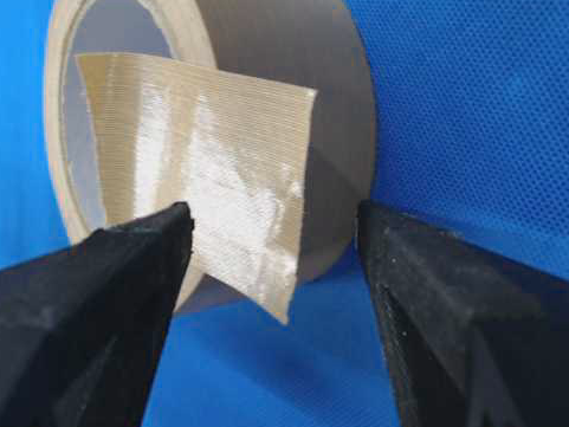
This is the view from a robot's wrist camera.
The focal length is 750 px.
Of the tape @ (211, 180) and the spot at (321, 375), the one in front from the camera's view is the tape @ (211, 180).
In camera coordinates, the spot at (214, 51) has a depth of 143 mm.
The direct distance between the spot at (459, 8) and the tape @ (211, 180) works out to 61 mm.
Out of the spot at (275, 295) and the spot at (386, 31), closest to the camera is the spot at (275, 295).
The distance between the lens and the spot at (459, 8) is 153 mm.
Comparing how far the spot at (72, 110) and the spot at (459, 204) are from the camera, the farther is the spot at (72, 110).
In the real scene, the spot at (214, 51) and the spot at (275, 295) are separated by 48 mm, point to point.
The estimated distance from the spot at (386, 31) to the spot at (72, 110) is 94 mm.
